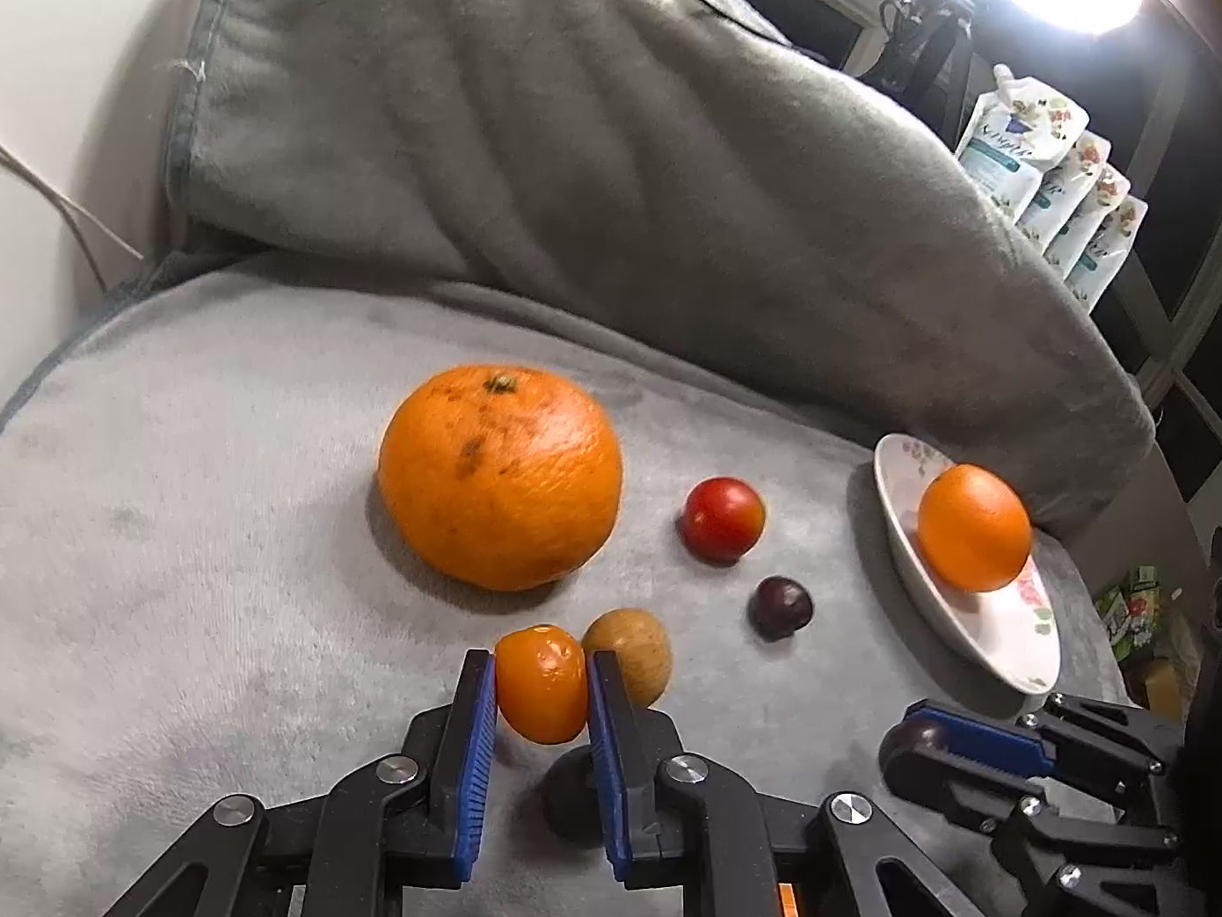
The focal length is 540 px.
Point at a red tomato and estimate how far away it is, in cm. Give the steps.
Position in the image: (723, 520)
Edges: (701, 562), (742, 481)
Apparent size = √((742 - 701)² + (562 - 481)²) = 91 px
Physical size ≈ 3.4 cm
Depth = focal length · physical size / apparent size = 540 · 3.4 / 91 = 20.2 cm
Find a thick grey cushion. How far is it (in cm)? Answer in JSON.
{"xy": [552, 179], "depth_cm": 21.2}
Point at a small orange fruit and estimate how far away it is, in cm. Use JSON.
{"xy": [540, 684], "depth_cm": 11.4}
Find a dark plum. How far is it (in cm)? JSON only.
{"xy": [780, 606], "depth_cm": 18.0}
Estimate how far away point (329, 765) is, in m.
0.12
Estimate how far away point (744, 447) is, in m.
0.26
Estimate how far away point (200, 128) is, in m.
0.14
